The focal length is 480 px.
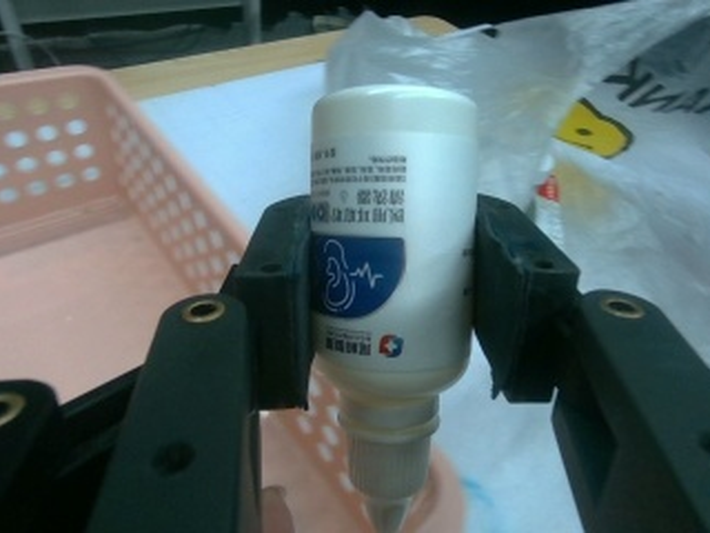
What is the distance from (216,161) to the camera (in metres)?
0.35

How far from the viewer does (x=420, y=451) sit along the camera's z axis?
0.10 metres

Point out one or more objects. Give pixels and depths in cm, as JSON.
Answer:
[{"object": "bottle", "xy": [393, 167], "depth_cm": 8.8}]

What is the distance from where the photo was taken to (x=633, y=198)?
0.40m

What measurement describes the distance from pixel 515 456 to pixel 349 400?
0.562 ft

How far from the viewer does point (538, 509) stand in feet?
0.72

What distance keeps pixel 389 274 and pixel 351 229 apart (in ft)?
0.04

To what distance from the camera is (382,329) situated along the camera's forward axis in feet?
0.31

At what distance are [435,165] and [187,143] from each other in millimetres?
319

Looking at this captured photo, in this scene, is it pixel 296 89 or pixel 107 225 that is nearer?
pixel 107 225

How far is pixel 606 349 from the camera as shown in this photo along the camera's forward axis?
0.07m

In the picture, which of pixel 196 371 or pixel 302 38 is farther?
pixel 302 38

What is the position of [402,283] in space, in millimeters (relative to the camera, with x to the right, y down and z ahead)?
(9, 3, 94)

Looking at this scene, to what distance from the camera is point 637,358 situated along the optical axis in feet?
0.21

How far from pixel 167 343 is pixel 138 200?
0.24 meters

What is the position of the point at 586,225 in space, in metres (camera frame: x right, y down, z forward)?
(0.177, -0.031, 0.364)

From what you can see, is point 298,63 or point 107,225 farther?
point 298,63

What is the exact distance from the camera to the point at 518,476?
22.8cm
